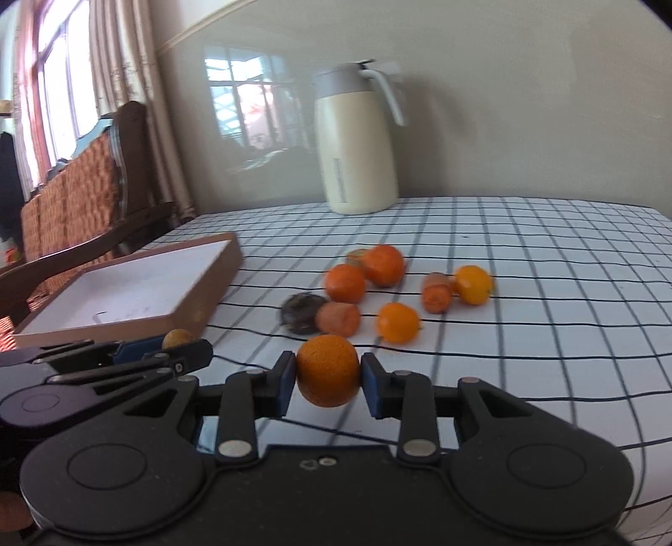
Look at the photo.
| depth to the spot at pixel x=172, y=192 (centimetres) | 81 |
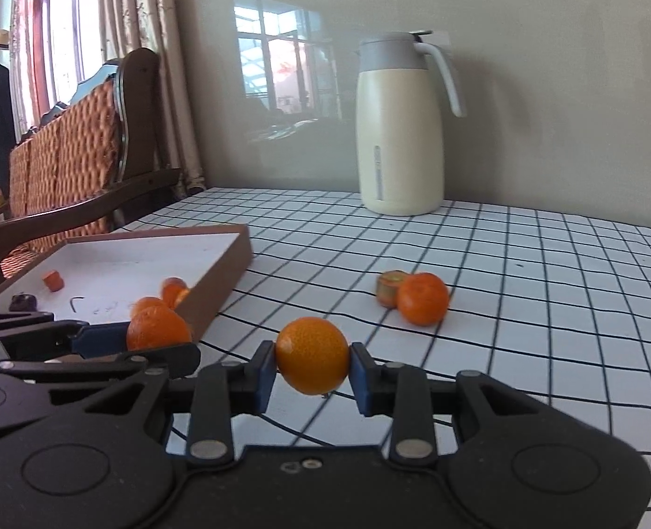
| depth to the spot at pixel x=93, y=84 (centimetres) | 77 |
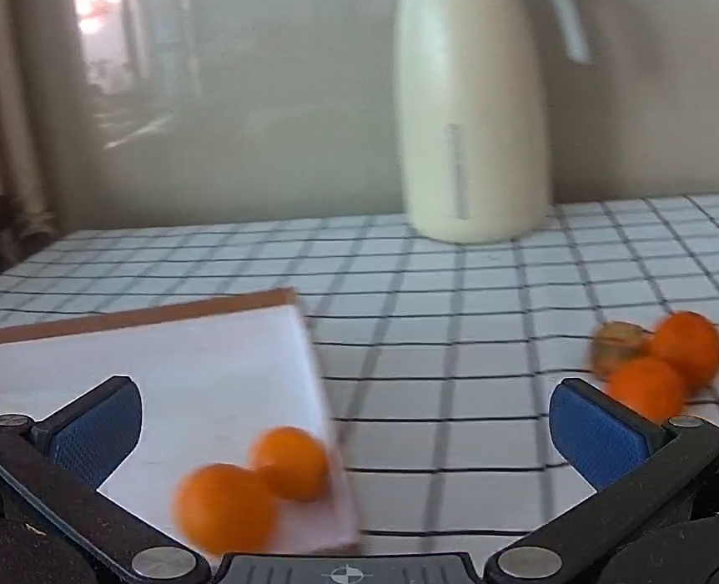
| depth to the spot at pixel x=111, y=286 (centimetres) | 53 |
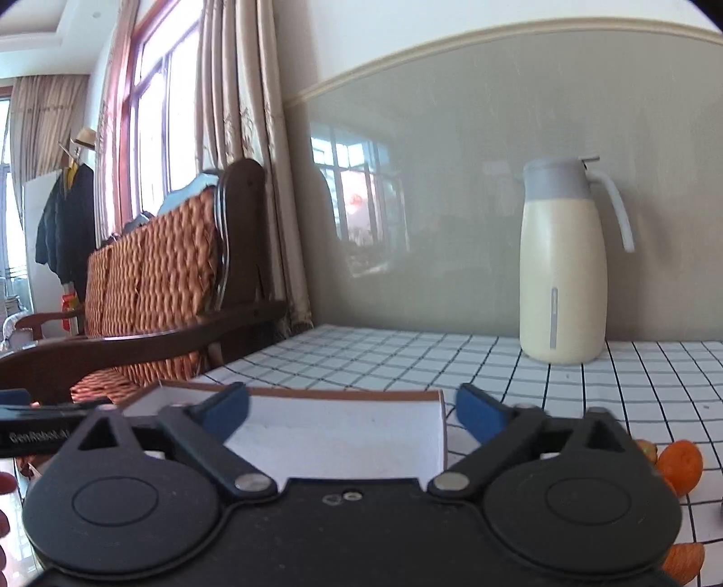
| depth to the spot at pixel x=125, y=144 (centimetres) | 154 |
